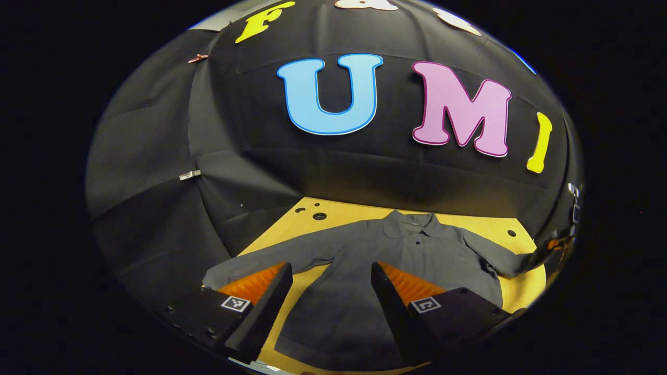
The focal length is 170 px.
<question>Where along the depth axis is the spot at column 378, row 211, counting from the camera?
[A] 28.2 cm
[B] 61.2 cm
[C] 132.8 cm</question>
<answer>[B]</answer>
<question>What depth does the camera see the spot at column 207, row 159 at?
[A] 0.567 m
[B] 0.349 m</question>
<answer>[A]</answer>
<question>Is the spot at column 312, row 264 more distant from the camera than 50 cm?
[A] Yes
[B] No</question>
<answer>[B]</answer>
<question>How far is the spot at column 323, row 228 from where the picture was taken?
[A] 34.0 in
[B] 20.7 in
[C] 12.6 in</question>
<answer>[B]</answer>
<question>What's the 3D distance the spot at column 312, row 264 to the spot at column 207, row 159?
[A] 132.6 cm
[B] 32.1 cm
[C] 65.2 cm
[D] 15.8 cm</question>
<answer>[C]</answer>
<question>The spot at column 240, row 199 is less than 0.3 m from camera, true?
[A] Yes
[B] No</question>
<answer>[B]</answer>
